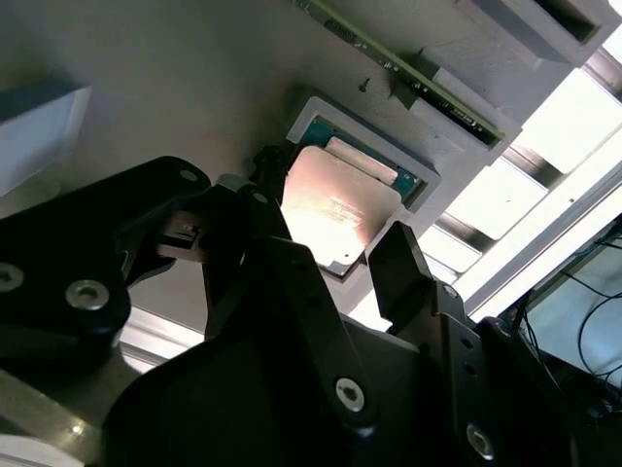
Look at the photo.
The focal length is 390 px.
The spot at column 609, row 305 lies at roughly 1131 millimetres from the camera.
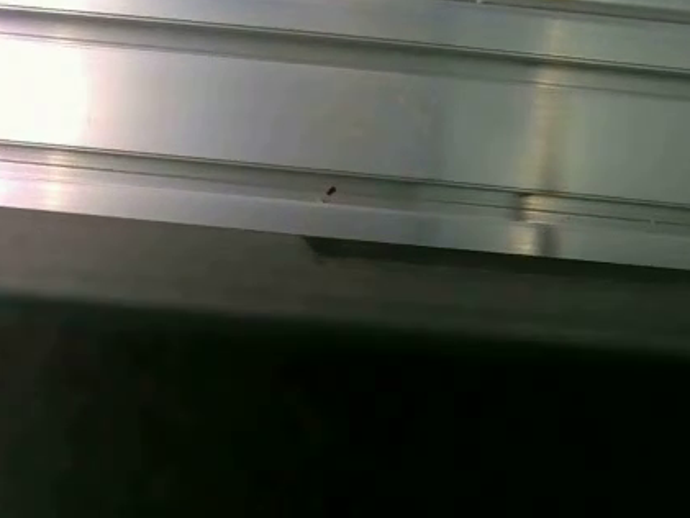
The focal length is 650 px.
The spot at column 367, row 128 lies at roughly 198 millimetres from the camera.
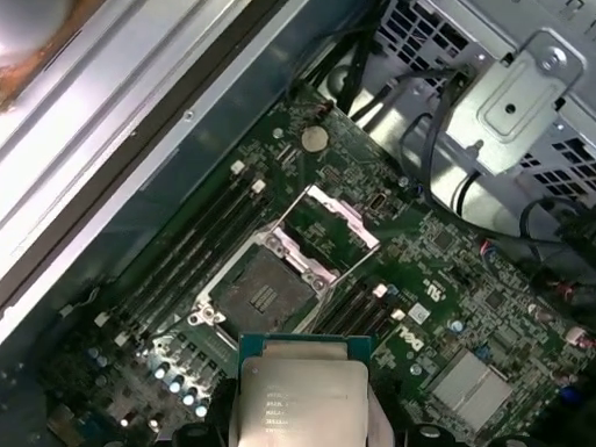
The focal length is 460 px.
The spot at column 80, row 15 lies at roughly 354 millimetres from the camera.
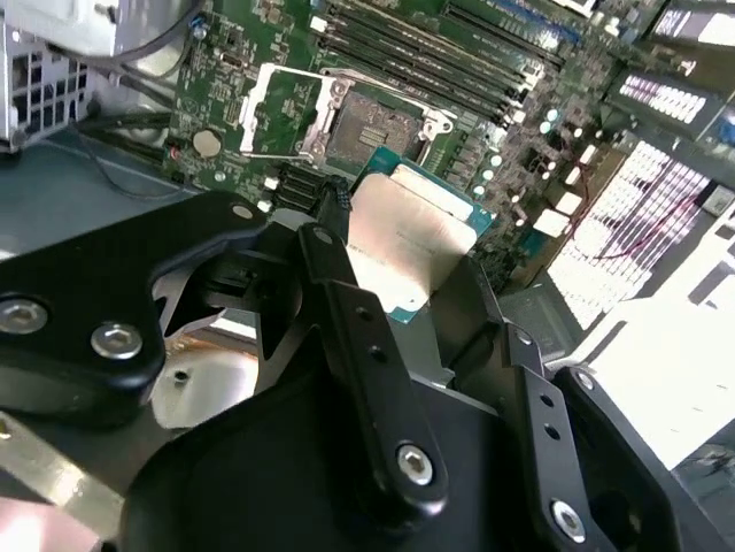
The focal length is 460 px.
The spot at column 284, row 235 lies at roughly 117 millimetres from the camera.
